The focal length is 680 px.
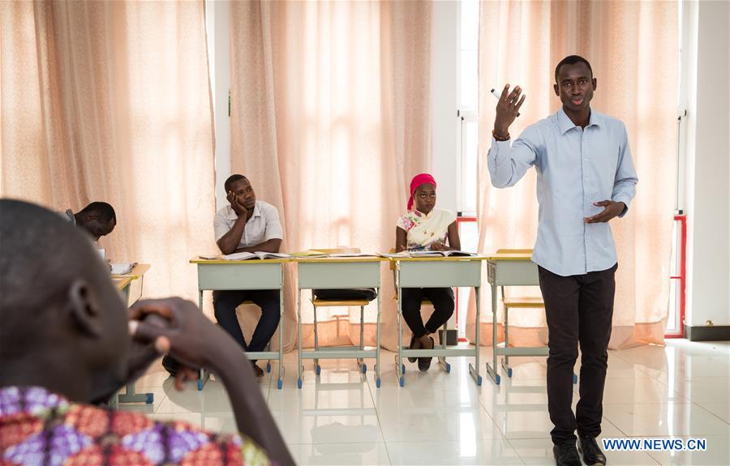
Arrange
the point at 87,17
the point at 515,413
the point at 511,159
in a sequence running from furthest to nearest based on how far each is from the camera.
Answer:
the point at 87,17, the point at 515,413, the point at 511,159

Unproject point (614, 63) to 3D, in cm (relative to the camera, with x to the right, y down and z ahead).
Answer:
(191, -130, 522)

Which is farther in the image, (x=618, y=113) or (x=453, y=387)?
(x=618, y=113)

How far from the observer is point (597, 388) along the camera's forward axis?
278cm

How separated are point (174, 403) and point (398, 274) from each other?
152 cm

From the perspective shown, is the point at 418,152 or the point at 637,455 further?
the point at 418,152

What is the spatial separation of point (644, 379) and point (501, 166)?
7.68 ft

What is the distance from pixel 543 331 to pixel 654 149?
1.65 m

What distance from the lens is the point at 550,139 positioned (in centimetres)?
277

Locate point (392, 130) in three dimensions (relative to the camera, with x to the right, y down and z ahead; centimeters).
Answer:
(21, -78, 514)

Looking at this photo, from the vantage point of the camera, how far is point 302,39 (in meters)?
5.08

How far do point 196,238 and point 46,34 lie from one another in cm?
180

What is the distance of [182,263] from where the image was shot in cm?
505

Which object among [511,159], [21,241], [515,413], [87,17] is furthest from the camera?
[87,17]

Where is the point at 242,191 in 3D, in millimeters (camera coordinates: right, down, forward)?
(-818, -275, 4531)

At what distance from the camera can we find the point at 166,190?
504 centimetres

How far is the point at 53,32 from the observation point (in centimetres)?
490

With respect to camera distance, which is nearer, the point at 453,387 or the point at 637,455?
the point at 637,455

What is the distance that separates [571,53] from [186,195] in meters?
3.09

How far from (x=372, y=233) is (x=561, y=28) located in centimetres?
213

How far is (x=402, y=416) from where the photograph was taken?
11.6ft

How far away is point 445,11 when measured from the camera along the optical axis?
5.23 m

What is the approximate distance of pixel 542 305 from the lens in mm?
4406
